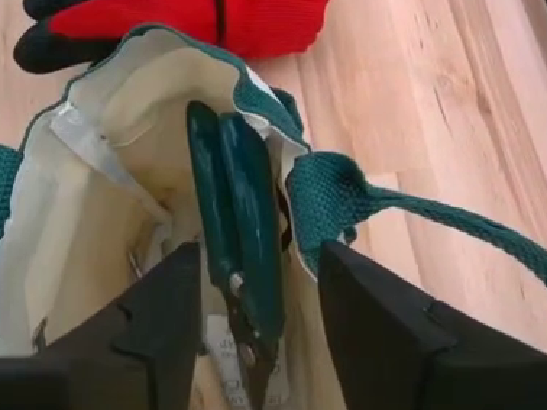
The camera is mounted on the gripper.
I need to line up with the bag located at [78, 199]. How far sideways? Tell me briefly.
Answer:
Roughly 60 mm left.
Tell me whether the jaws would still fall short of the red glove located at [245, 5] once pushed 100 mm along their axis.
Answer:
yes
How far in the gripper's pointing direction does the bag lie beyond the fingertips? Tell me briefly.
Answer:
56 mm ahead.
